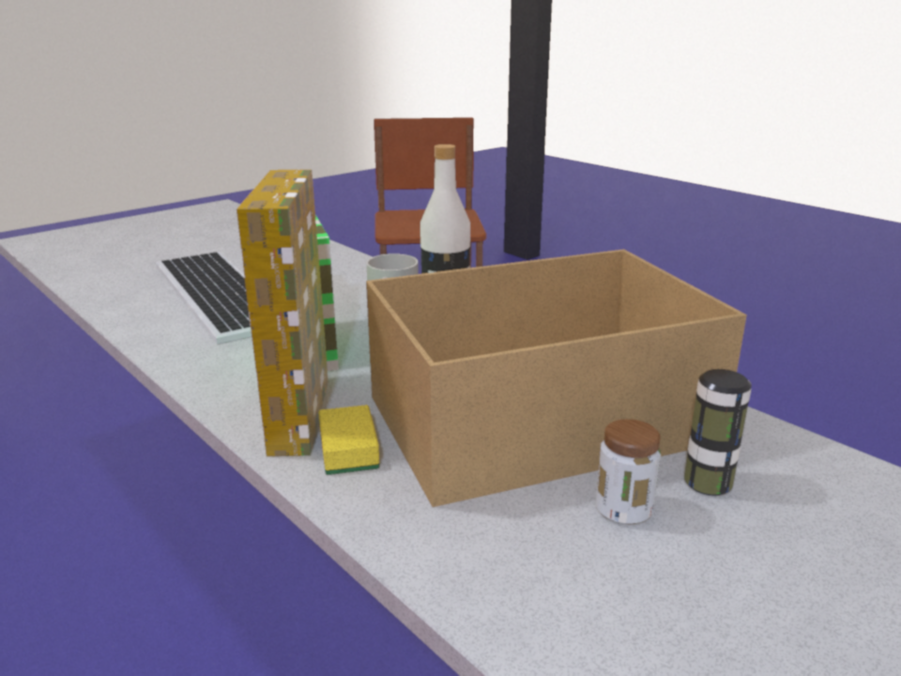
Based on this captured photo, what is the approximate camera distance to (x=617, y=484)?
2.507 feet

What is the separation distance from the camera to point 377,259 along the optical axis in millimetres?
1330

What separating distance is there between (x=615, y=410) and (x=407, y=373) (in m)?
0.24

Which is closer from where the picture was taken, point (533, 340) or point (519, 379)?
point (519, 379)

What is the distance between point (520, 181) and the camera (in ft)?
13.07

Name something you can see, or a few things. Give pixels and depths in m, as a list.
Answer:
- sponge (348, 439): 0.873 m
- keyboard (211, 293): 1.359 m

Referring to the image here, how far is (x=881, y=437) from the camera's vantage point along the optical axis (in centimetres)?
245.5

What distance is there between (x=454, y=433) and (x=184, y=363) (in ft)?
1.76

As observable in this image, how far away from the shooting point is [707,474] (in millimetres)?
817

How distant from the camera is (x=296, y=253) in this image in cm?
82.5

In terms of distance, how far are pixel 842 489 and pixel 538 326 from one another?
0.43 m

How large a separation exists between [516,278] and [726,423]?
1.177ft

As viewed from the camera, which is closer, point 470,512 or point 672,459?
point 470,512

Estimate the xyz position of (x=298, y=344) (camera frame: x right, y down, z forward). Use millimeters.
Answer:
(-169, 7, 842)

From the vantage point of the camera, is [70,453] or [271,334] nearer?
[271,334]

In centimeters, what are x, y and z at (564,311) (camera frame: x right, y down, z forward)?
(16.3, -3.8, 108.1)

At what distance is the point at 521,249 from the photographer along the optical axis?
4.12 metres

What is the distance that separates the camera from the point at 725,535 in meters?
0.77
